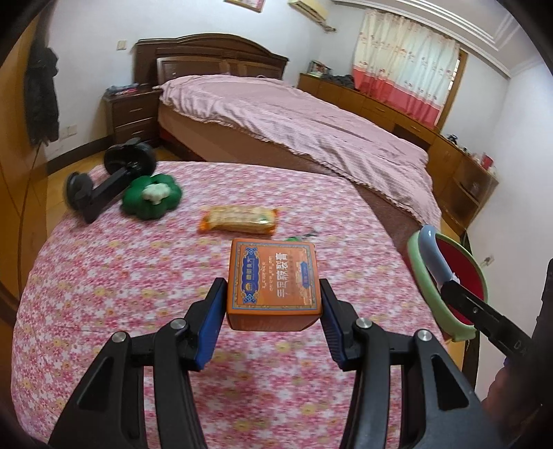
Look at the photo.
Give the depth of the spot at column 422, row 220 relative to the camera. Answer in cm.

About 64.8 centimeters.

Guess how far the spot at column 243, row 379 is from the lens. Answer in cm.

About 14.8 centimeters.

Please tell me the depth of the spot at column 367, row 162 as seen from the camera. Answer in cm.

About 77.4 centimeters.

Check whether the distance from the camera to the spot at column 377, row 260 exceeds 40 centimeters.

Nope.

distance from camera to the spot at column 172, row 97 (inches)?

About 46.7 inches.

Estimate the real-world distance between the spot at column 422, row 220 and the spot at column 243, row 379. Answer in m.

About 0.782 meters.

